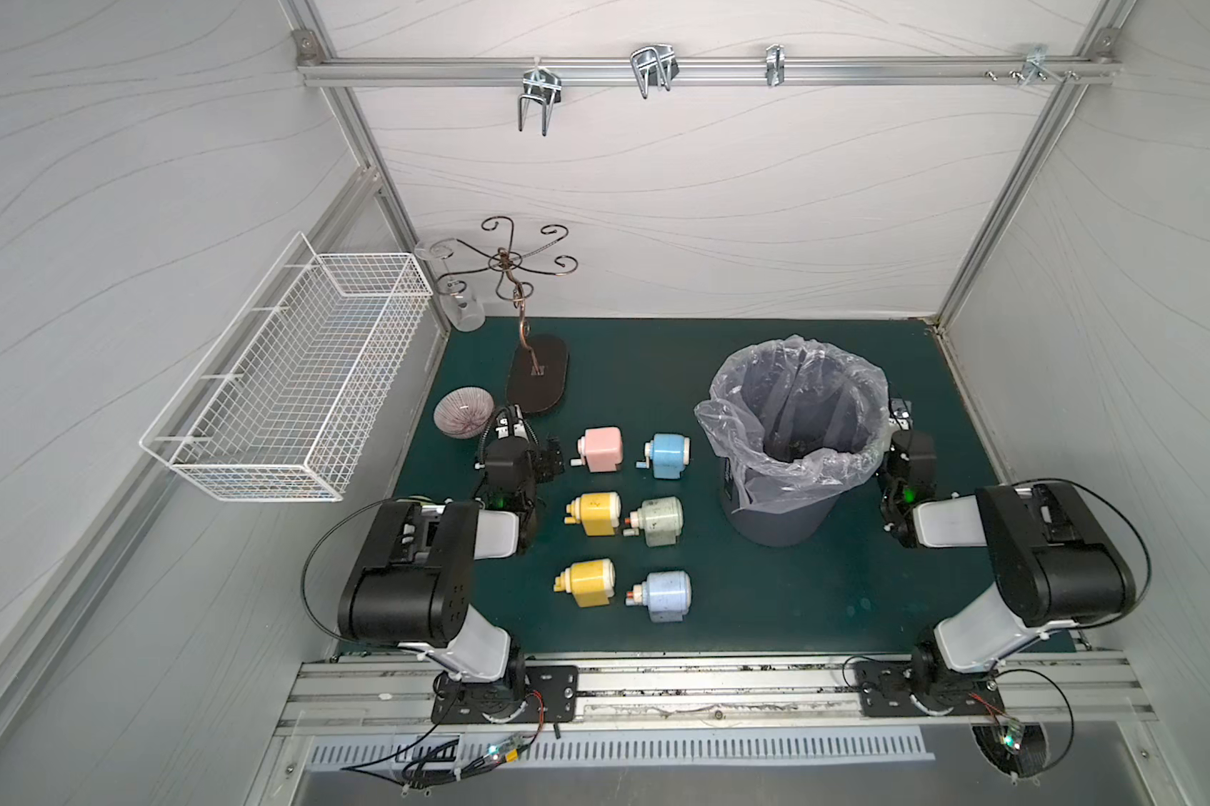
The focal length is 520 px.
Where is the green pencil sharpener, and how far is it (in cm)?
(661, 520), 83.4 cm
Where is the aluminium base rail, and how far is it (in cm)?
(321, 699), 76.0 cm
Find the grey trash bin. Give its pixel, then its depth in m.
(785, 525), 0.899 m
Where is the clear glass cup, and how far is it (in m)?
(464, 309), 1.004 m
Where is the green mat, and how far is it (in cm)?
(683, 483), 99.4 cm
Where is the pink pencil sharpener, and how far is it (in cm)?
(600, 449), 93.6 cm
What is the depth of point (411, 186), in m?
0.994
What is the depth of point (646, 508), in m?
0.849
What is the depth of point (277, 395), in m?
0.699
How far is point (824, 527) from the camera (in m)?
0.893
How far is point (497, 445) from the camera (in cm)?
76.0
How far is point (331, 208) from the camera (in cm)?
85.5
